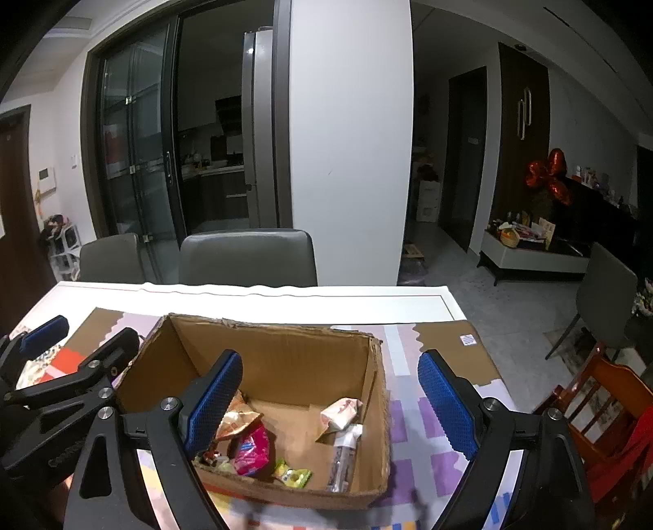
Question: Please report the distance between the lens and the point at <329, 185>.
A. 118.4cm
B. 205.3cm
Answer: A

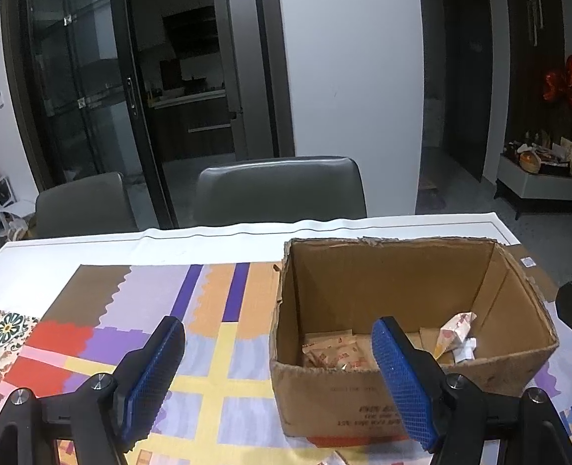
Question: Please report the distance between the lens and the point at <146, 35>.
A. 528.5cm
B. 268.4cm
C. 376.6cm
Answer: B

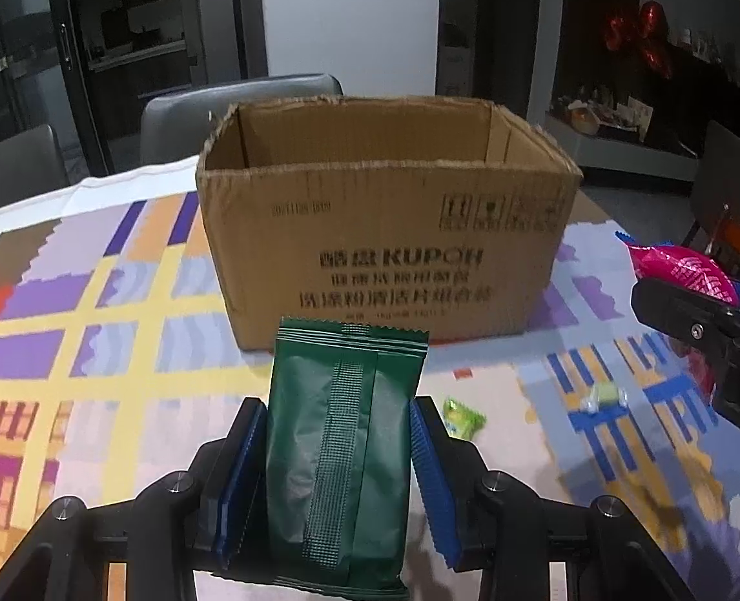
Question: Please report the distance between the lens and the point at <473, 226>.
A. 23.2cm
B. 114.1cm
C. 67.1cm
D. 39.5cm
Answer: A

